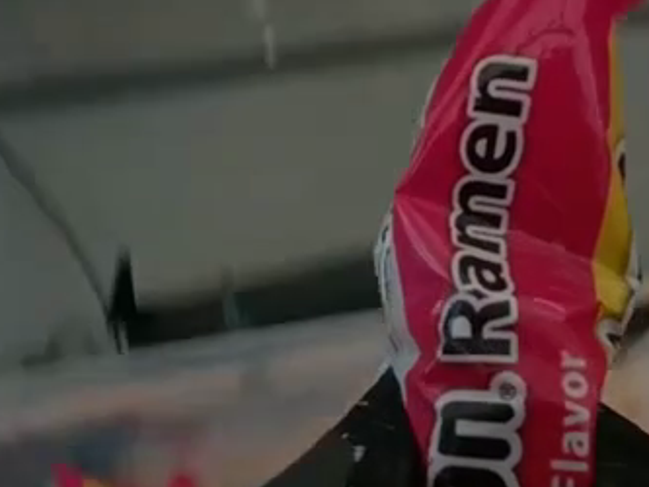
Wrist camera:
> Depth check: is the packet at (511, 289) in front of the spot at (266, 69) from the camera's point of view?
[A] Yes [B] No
[A]
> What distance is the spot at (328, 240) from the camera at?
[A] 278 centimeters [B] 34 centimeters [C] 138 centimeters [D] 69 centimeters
[C]
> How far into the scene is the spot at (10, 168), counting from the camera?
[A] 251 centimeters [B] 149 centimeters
[B]
